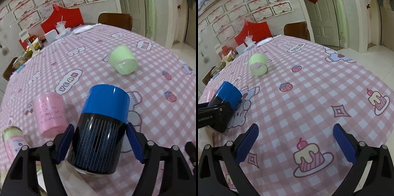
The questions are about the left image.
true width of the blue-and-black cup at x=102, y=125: 0.056 m
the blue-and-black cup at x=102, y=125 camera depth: 0.095 m
